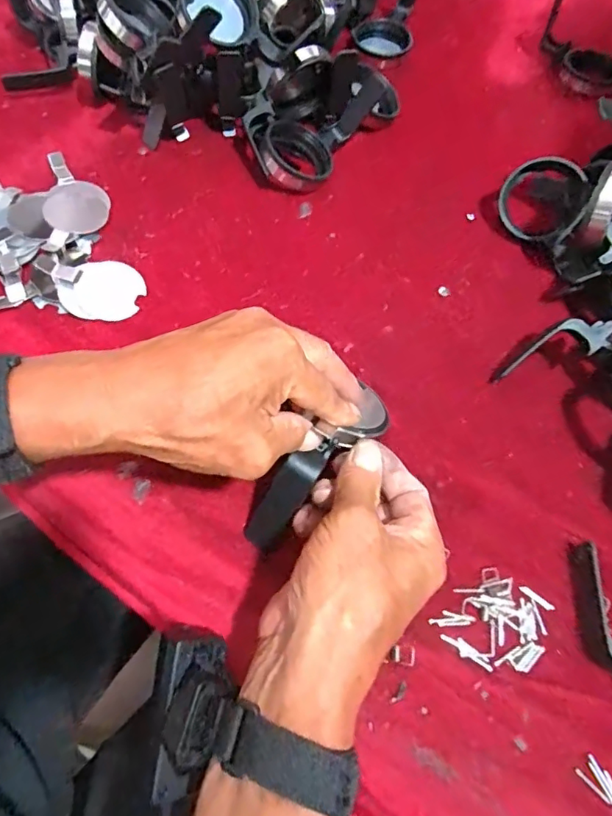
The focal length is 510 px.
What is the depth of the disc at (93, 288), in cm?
43.3
